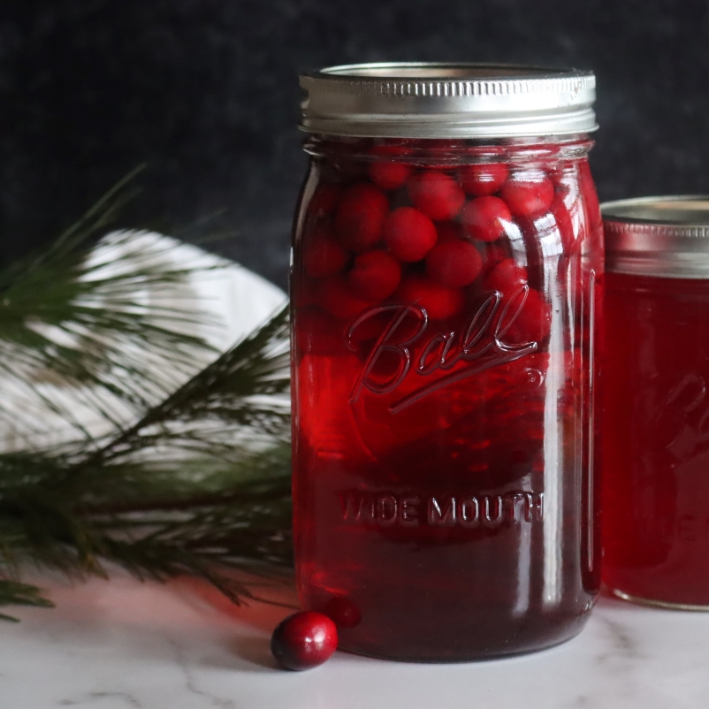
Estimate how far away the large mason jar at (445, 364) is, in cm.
73.7
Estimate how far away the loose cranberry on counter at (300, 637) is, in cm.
74.0
